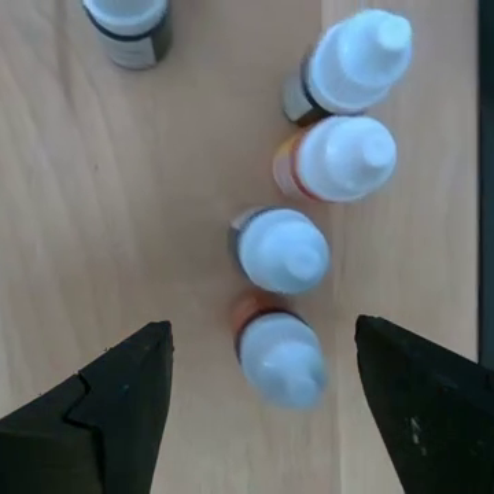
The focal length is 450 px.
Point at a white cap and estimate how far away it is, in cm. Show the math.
Location: (281, 242)
Edges: (254, 283), (313, 223)
Size in pixels = sqrt((313 - 254)**2 + (283 - 223)**2) = 84 px
Real size ~ 1.7 cm
Depth = focal length * real size / size in pixels = 450 * 1.7 / 84 = 9.1 cm
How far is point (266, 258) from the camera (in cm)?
8.7
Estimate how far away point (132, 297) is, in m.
0.12
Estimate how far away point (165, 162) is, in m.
0.12
